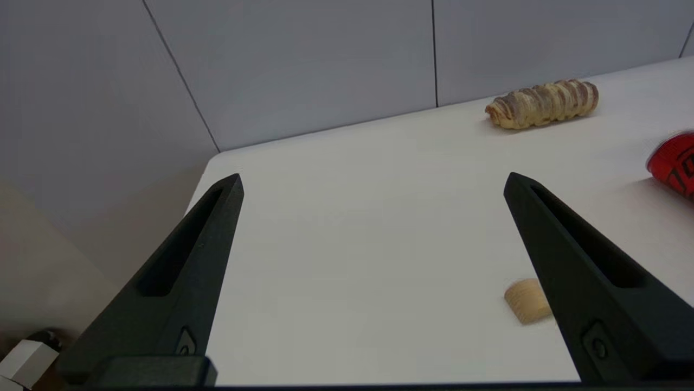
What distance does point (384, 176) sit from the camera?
0.488 m

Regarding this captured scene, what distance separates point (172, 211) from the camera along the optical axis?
707 millimetres

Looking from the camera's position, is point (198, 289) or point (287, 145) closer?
point (198, 289)

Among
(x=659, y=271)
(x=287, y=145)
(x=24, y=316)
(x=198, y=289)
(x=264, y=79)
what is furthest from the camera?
(x=24, y=316)

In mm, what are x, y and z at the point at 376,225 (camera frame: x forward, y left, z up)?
(420, -28, -30)

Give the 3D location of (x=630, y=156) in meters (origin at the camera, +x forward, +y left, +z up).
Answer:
(0.423, -0.340, 0.053)

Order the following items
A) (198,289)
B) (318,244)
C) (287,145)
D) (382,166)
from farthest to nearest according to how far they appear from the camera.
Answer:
(287,145), (382,166), (318,244), (198,289)

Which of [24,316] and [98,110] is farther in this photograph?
[24,316]

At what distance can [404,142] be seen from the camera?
544 mm

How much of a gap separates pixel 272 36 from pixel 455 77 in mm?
298

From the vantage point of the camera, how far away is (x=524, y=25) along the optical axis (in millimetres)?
534

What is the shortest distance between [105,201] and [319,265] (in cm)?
53.9

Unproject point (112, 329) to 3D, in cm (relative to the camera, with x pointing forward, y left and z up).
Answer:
(6.6, 4.6, -2.5)

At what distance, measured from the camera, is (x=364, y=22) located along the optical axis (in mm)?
514

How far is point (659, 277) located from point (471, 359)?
0.602ft

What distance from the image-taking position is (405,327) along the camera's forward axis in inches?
12.37

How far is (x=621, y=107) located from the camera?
505 mm

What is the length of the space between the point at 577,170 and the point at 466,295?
0.230 meters

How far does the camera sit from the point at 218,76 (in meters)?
0.547

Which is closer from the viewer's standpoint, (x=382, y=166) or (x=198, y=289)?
(x=198, y=289)

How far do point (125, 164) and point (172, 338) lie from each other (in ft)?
2.243

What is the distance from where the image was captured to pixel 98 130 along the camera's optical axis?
0.587m

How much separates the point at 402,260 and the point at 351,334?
0.095m
